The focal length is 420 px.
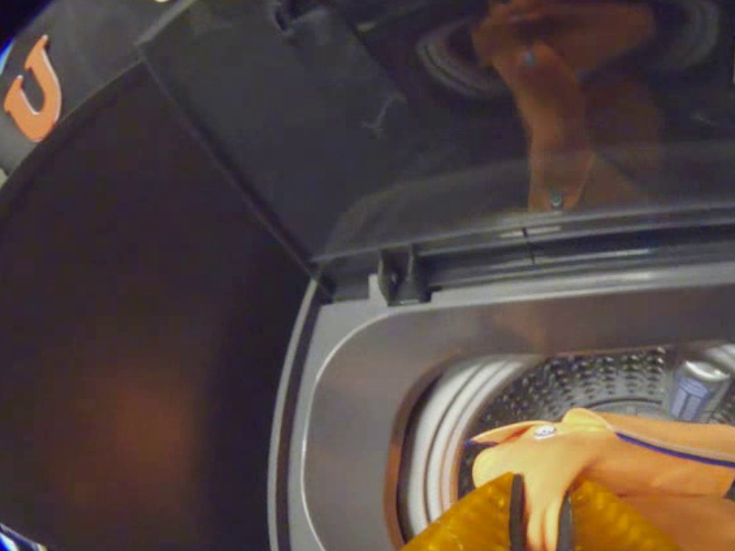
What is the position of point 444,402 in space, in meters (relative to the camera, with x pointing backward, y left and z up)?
(-0.274, -0.049, -0.099)

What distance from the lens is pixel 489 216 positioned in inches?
8.07

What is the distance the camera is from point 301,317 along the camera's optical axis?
273 mm

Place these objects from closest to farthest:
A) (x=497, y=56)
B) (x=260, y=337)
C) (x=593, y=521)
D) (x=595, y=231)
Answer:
1. (x=593, y=521)
2. (x=497, y=56)
3. (x=595, y=231)
4. (x=260, y=337)

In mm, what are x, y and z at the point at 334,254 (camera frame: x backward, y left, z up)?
(-264, 21, 15)

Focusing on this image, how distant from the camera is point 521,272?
21.1cm

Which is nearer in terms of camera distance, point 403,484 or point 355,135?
point 355,135

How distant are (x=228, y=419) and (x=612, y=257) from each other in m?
0.28

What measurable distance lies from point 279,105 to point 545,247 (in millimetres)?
162

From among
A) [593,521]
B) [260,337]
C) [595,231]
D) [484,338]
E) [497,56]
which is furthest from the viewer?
[260,337]

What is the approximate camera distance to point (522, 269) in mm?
211

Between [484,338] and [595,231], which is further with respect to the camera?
[484,338]

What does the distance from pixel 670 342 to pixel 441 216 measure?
15.7 centimetres

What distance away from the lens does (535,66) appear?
0.14m

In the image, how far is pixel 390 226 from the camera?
233 mm

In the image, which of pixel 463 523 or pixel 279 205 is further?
pixel 279 205

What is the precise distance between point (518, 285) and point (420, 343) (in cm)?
7.8

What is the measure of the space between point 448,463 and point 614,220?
20.2cm

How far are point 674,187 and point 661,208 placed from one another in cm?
1.4

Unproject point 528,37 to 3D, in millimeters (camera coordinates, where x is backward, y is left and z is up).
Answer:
(-129, -49, 108)

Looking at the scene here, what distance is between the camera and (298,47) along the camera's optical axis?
15.9cm

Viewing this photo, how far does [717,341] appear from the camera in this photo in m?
0.18

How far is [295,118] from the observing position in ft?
0.63
